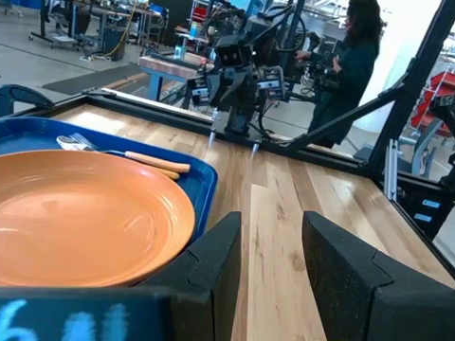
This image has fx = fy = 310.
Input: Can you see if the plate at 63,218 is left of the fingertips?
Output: Yes.
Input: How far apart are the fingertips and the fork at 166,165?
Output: The fork at 166,165 sits 0.435 meters from the gripper's fingertips.
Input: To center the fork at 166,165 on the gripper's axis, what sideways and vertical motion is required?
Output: To center the fork at 166,165 on the tool axis, the gripper moves 0.149 meters to the left and 0.109 meters down.
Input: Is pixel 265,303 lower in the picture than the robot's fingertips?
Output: Yes.
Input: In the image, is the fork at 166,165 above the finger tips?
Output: Yes.
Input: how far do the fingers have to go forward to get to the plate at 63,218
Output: Projected onto the approach axis, the distance from the fingertips to the plate at 63,218 comes to 0.203 meters.
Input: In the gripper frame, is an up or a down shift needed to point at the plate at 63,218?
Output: In the gripper frame, the vertical direction toward the plate at 63,218 is down.
